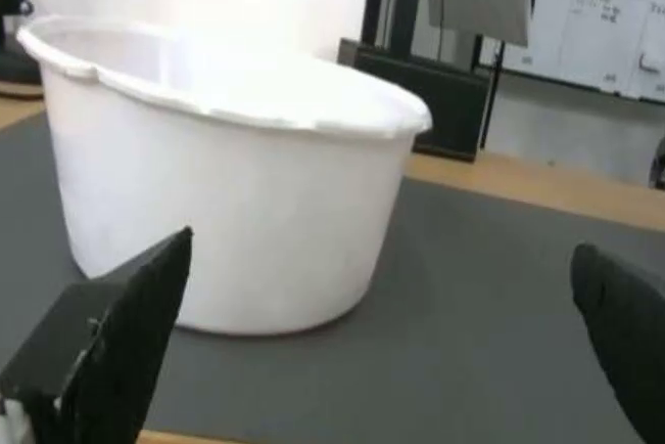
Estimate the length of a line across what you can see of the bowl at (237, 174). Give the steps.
Physical size ≈ 18.5 cm
Endpoints: (56, 174), (402, 174)
Apparent size = 402 − 56 = 346 px
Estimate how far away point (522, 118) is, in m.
3.089
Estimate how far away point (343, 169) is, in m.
0.241
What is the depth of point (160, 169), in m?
0.222
